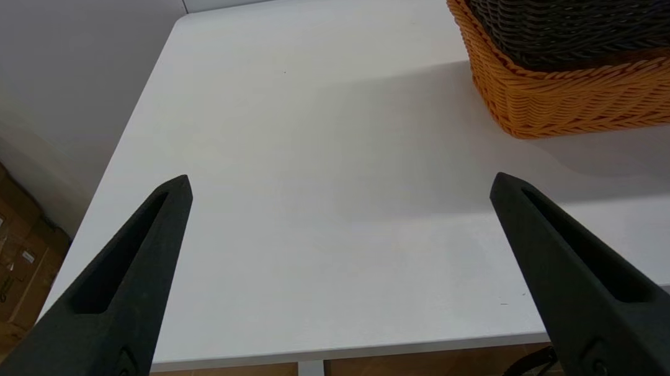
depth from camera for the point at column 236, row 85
51 centimeters
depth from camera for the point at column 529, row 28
32 centimeters
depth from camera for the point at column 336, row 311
29 centimeters
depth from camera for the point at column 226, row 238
34 centimeters
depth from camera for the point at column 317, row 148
41 centimeters
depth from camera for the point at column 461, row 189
36 centimeters
